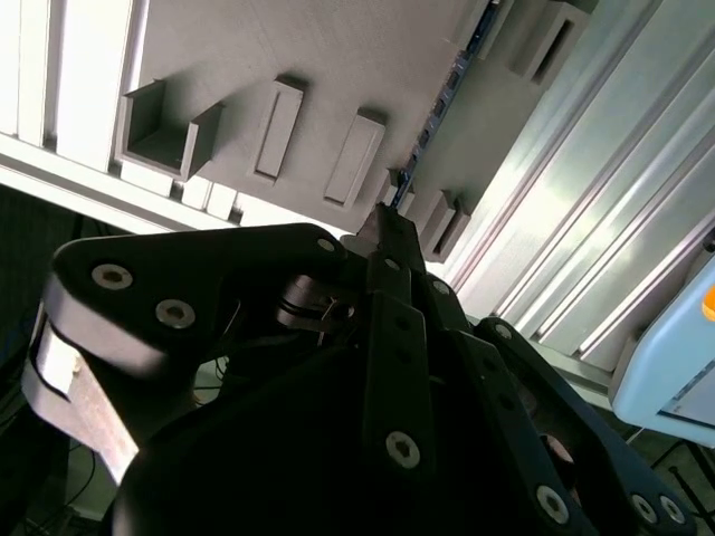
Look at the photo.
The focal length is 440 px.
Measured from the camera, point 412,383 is 78mm away.
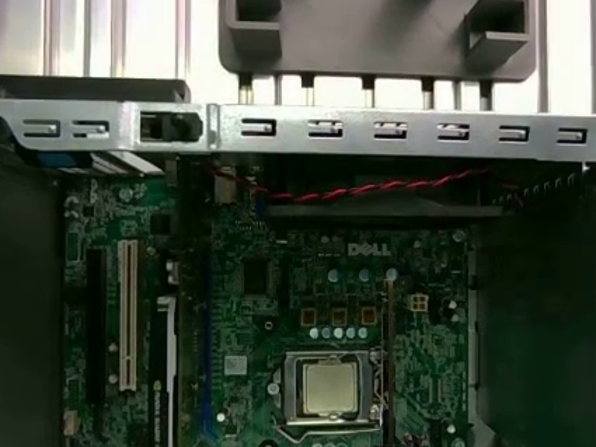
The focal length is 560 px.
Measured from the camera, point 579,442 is 214mm away.
